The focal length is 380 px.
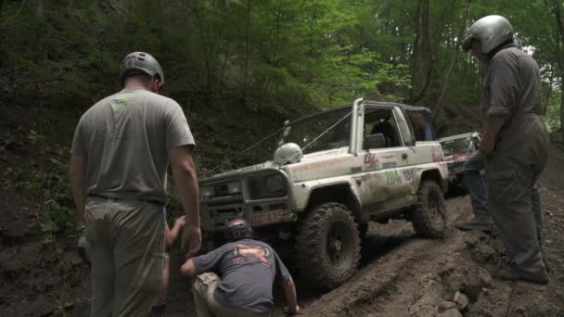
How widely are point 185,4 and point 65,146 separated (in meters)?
3.93

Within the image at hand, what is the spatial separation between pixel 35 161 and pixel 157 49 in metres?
3.51

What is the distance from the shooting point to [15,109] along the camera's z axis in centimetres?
600

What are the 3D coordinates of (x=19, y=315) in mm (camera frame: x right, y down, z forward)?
(-2758, 1655, 3973)

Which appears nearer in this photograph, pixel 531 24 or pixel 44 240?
pixel 44 240

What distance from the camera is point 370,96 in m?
14.6

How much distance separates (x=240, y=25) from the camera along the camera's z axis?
824cm

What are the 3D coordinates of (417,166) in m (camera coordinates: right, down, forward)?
(2.08, 0.12, 5.77)

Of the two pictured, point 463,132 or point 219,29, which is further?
point 463,132

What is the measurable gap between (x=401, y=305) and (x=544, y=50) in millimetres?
25839

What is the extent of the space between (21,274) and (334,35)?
1011 centimetres

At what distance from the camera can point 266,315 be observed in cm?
269

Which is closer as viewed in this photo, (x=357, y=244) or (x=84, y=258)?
(x=84, y=258)

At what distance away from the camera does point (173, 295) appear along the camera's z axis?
14.3 feet

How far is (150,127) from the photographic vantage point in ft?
7.39

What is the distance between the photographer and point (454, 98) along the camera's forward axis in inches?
896

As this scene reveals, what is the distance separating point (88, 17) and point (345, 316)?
25.5 ft

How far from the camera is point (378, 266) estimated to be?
14.9ft

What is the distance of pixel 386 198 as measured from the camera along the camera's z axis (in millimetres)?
4973

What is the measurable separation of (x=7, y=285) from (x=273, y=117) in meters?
7.48

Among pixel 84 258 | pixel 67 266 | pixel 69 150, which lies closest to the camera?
pixel 84 258

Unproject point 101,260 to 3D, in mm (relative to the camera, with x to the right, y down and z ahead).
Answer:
(-1050, 597, 2197)

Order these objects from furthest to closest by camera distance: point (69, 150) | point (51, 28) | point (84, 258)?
1. point (51, 28)
2. point (69, 150)
3. point (84, 258)
